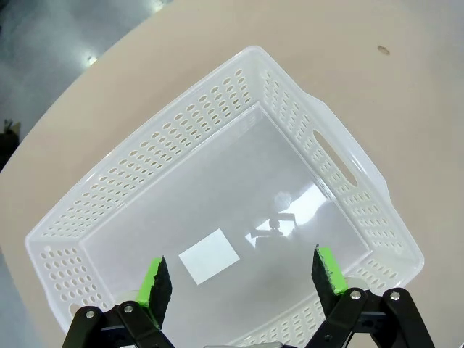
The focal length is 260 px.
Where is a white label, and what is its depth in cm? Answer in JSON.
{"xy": [209, 255], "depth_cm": 24.2}
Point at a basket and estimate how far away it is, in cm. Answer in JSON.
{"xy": [182, 138], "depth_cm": 23.1}
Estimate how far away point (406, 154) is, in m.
0.223
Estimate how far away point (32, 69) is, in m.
1.478
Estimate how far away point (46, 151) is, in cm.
29.2
